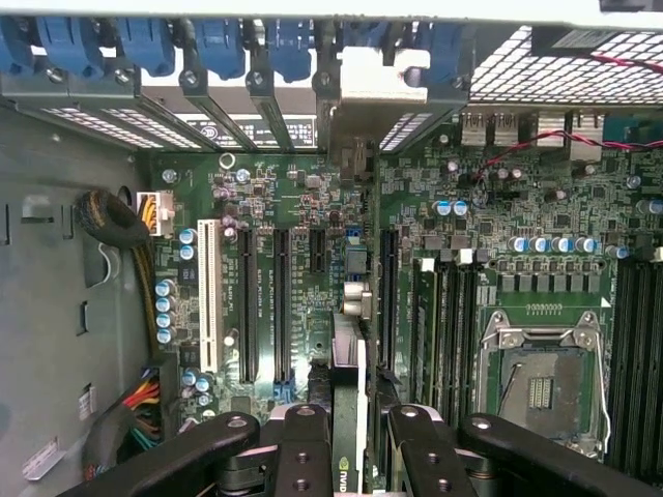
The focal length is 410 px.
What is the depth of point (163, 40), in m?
0.11
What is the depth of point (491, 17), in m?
0.08
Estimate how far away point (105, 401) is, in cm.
19.7
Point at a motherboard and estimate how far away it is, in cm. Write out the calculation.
Position in the image: (474, 279)
Endpoints: (156, 264), (616, 303)
Apparent span = sqrt((616 - 156)**2 + (303 - 264)**2) = 462 px
Actual span ~ 27.6 cm
Depth = focal length * actual span / apparent span = 410 * 27.6 / 462 = 24.5 cm
